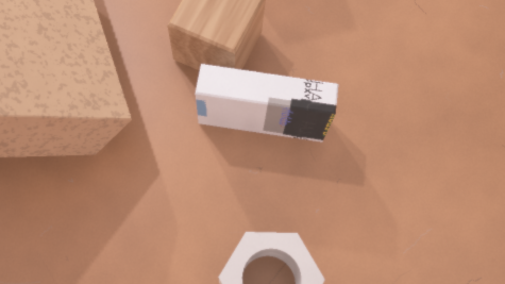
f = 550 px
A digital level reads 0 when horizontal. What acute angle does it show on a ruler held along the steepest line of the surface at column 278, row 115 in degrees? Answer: 90
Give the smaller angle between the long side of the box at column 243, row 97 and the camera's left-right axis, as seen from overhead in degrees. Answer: 8
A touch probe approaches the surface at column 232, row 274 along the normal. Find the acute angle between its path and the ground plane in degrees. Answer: 90
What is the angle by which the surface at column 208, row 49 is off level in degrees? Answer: 90
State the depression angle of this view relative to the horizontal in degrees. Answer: 69
